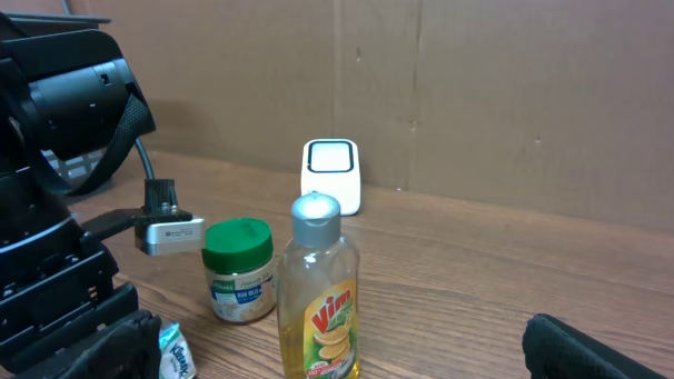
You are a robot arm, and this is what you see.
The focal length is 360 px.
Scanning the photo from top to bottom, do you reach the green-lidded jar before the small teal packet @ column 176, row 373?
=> yes
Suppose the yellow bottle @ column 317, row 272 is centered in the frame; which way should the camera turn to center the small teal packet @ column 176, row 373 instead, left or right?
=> left
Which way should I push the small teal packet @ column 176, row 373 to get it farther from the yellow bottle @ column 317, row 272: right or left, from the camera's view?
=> left
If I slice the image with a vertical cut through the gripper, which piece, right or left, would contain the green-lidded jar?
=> left
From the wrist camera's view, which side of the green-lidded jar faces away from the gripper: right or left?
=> left
